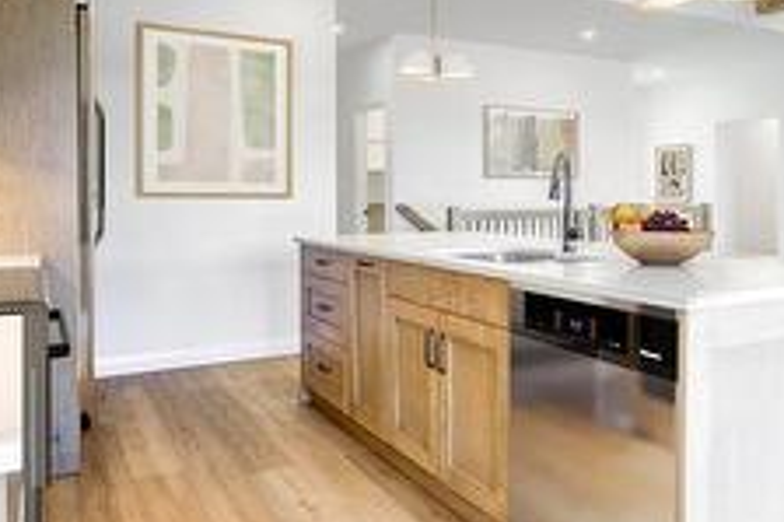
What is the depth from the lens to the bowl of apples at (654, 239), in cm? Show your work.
Edges: (610, 234), (711, 237)
Actual span parallel to the image plane ≈ 30.0 cm
Span in pixels = √((711 − 610)² + (237 − 234)²) = 101 px
Focal length ≈ 740 px
Distance = focal length × actual span / span in pixels = 740 × 30.0 / 101 = 219.8 cm
